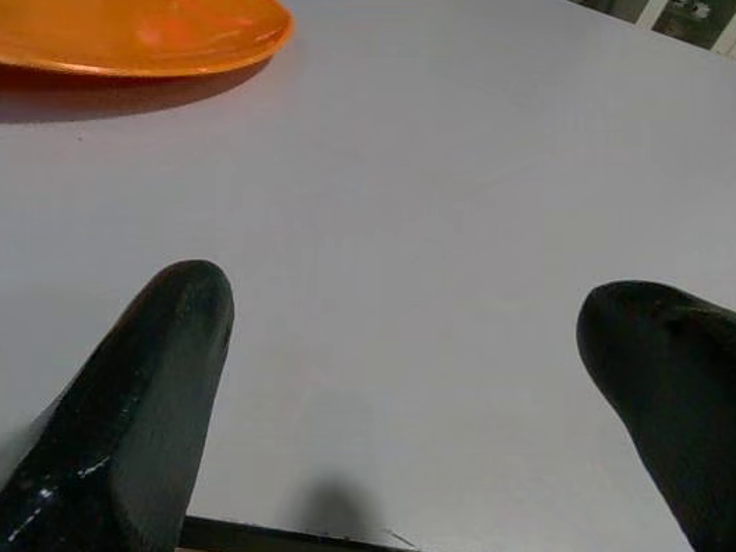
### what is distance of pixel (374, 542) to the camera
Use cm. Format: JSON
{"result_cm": 12.8}

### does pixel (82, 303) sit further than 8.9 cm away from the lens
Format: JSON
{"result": true}

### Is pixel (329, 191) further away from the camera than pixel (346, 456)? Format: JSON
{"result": true}

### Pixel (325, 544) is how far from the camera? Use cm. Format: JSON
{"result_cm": 12.6}

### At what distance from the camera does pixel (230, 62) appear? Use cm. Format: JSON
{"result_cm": 24.5}

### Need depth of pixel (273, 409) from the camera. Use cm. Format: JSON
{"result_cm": 14.3}

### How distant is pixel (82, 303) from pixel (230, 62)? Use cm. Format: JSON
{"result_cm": 14.2}

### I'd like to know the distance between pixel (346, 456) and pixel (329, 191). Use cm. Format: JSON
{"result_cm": 11.4}

